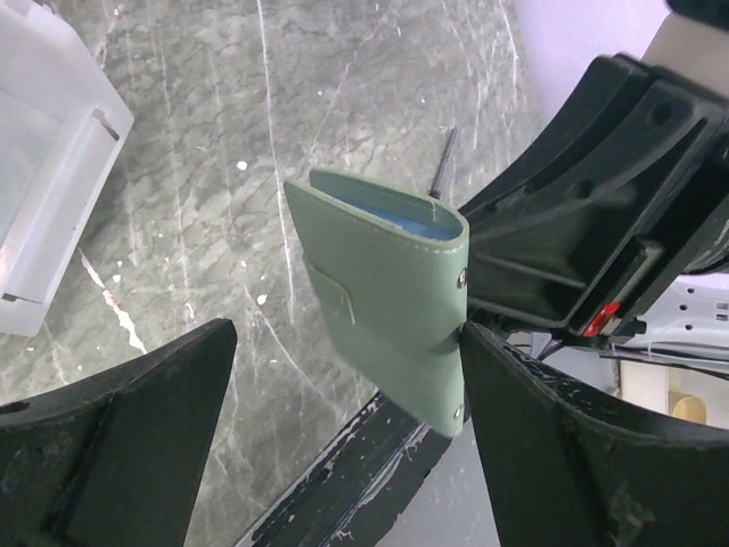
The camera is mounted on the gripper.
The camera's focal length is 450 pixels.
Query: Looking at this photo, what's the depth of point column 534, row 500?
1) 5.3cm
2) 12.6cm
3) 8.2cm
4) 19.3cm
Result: 3
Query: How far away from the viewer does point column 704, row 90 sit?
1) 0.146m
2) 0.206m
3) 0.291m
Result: 1
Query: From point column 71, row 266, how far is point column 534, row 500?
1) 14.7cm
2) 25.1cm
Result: 2
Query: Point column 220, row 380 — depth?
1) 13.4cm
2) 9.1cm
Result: 1
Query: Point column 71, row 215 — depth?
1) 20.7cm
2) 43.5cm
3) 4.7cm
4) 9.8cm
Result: 1
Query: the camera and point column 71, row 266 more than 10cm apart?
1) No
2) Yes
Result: 2
